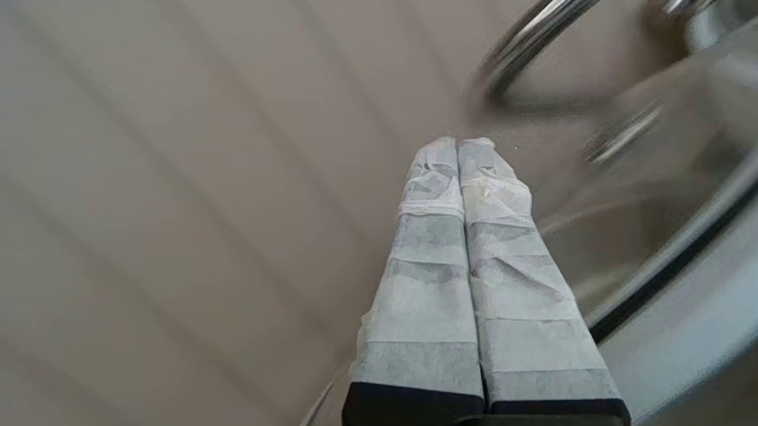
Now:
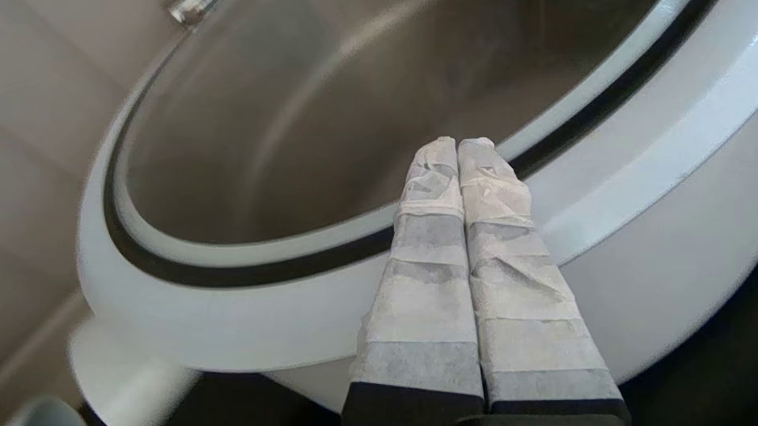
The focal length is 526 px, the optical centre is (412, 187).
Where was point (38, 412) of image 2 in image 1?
out of view
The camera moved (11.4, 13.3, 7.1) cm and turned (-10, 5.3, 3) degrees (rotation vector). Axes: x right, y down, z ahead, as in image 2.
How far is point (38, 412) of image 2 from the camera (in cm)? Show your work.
Same point in image 1: out of view, so can't triangulate
Depth by eye: about 21.9 cm
